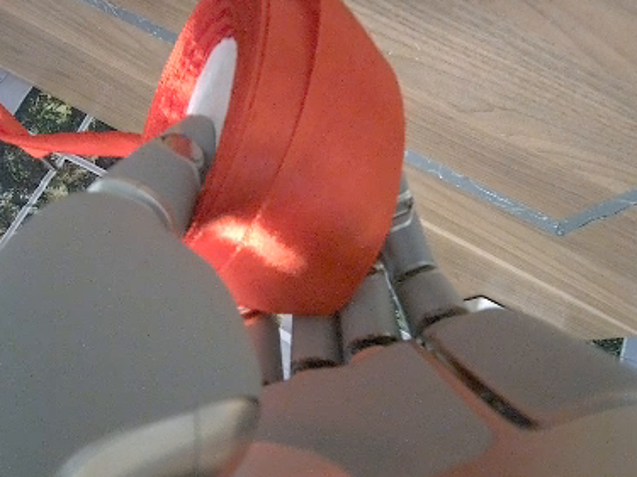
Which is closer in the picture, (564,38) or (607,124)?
(564,38)

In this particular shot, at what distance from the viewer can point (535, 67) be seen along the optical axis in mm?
311

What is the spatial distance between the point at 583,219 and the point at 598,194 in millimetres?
39

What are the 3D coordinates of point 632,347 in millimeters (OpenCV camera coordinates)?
(506, 170, 715)

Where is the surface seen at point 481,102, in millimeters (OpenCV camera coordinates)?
(129, -101, 351)

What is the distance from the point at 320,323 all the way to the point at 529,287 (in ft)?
1.730

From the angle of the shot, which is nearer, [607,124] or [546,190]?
[607,124]

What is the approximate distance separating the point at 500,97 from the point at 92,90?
0.547 metres

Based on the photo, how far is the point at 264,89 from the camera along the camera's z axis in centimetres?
9.7

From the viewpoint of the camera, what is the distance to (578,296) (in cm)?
54.4

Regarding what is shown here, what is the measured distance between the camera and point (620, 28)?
0.904 ft

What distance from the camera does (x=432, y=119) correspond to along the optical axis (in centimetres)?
38.2

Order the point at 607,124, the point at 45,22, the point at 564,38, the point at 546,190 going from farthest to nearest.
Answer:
1. the point at 45,22
2. the point at 546,190
3. the point at 607,124
4. the point at 564,38

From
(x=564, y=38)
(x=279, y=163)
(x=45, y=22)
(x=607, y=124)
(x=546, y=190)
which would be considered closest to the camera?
(x=279, y=163)

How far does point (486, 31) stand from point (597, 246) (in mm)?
265

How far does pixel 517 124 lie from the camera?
35.8cm

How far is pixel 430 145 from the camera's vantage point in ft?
1.340

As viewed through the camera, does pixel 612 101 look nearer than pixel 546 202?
Yes

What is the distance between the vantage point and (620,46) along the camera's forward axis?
284 mm

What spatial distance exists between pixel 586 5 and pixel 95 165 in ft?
2.067

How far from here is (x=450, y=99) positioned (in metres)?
0.357

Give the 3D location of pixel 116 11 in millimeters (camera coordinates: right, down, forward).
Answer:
(-221, -227, 399)

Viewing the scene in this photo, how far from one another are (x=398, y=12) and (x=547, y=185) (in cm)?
21.0
